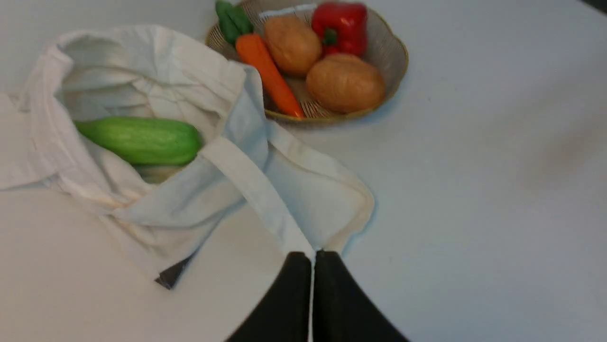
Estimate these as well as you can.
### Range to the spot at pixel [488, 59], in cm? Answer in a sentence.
In this image, the depth of the spot at pixel [488, 59] is roughly 66.5 centimetres.

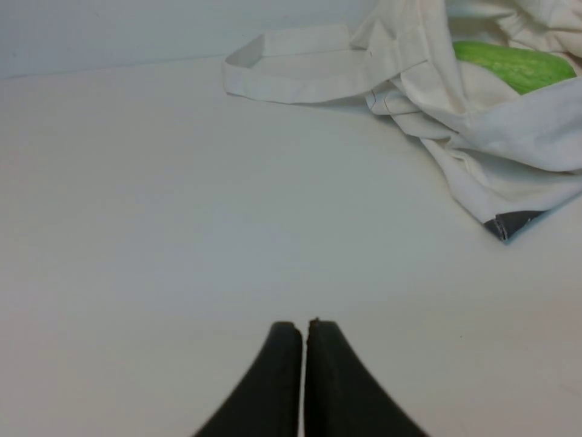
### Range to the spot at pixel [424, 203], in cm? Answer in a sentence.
In this image, the depth of the spot at pixel [424, 203] is roughly 35.6 centimetres.

